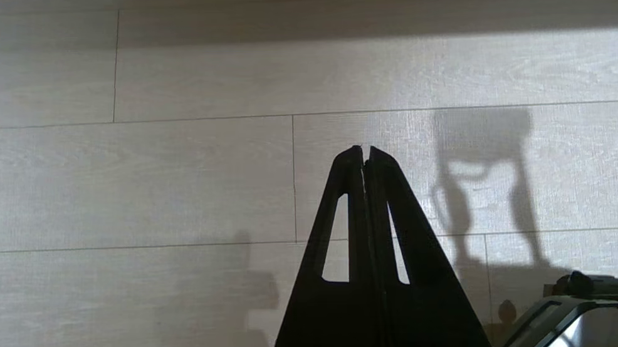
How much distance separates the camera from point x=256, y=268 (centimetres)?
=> Around 61.8 cm.
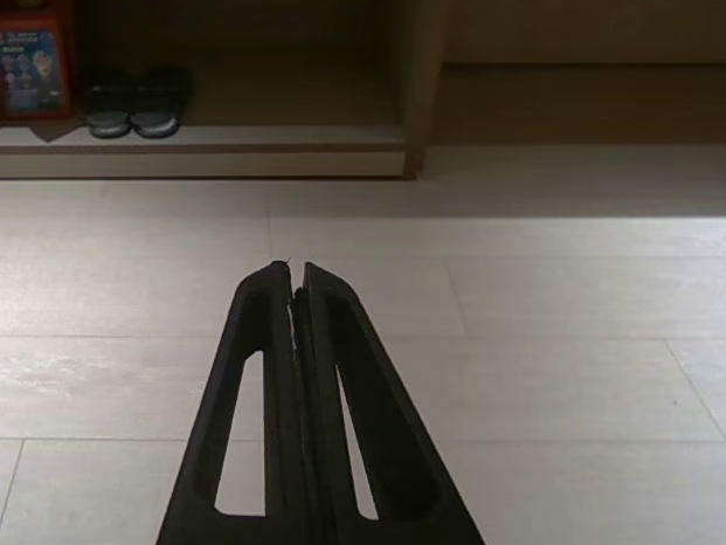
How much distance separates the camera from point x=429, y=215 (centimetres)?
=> Around 141.2 cm.
